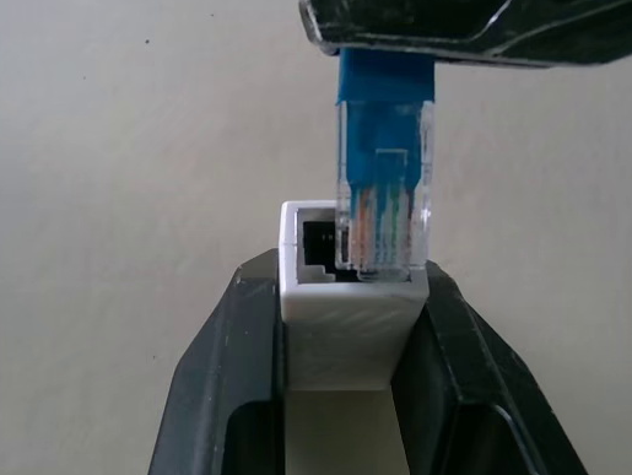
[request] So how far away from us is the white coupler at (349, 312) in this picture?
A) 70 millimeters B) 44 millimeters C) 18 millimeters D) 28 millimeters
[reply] A
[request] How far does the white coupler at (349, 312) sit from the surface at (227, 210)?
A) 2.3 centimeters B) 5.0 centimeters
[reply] B
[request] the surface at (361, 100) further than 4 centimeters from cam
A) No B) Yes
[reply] B
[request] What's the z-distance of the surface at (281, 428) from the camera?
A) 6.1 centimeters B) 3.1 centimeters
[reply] A
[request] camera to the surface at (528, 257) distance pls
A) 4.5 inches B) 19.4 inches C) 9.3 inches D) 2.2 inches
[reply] A
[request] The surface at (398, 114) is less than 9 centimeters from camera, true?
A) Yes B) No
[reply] A
